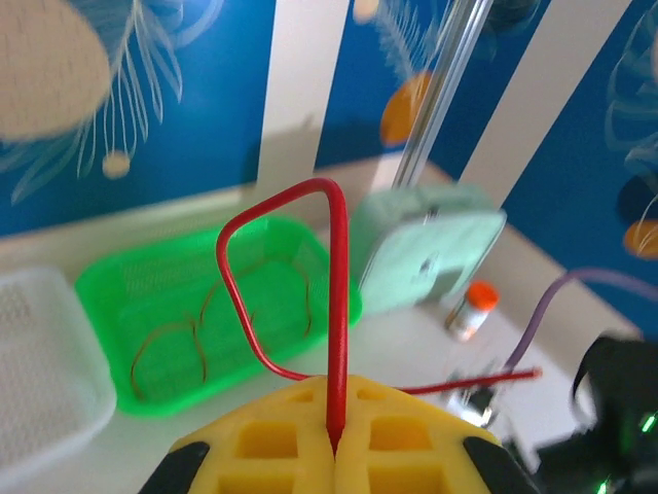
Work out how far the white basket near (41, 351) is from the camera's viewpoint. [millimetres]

Approximately 560 millimetres.

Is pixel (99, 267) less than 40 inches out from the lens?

yes

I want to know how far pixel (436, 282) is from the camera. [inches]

Estimated at 28.9 inches.

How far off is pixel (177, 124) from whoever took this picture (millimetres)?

About 572 millimetres from the camera.

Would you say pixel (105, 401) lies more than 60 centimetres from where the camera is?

no

